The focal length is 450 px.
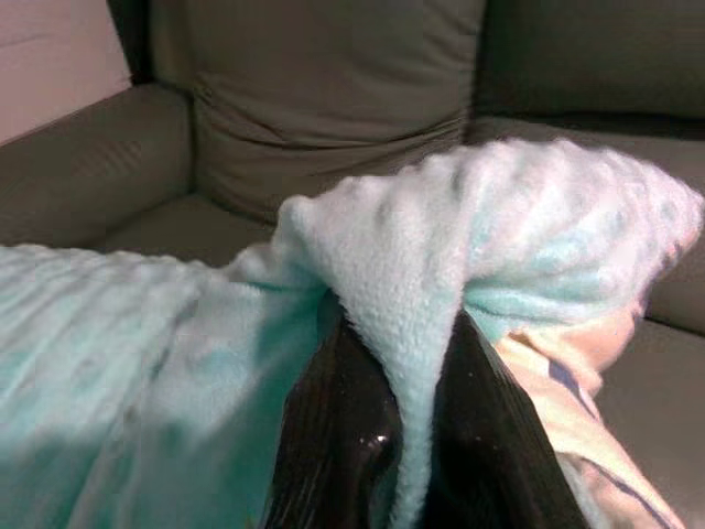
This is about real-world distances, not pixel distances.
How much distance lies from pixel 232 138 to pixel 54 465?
2.533 ft

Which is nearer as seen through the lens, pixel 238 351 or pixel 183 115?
pixel 238 351

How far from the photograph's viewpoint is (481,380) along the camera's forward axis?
0.064m

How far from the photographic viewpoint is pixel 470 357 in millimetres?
67

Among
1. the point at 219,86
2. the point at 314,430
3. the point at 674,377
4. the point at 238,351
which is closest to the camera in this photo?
the point at 314,430

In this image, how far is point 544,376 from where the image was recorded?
0.115 metres

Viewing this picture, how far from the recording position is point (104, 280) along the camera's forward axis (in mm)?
180

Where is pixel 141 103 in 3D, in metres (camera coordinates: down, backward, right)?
(-0.333, -0.931, -0.440)

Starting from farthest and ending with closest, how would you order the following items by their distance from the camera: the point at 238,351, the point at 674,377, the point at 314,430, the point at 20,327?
1. the point at 674,377
2. the point at 20,327
3. the point at 238,351
4. the point at 314,430

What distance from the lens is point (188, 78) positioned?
3.004 feet

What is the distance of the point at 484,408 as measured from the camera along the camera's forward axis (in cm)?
6.2

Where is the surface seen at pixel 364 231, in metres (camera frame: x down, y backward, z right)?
(-0.006, -0.082, 0.002)

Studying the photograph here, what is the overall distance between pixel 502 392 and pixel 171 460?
0.081 m

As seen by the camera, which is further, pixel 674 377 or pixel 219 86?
pixel 219 86

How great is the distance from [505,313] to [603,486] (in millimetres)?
42

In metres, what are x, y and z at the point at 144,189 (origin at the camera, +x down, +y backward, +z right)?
(-0.146, -0.880, -0.409)

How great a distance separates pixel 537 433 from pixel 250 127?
31.95 inches

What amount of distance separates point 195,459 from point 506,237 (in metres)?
0.085

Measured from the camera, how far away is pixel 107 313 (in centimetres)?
15.7

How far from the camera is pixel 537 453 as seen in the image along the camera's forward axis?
0.060m

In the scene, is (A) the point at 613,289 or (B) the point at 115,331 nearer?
(A) the point at 613,289

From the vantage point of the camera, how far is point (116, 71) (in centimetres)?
94.4

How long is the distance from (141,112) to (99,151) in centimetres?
12.9
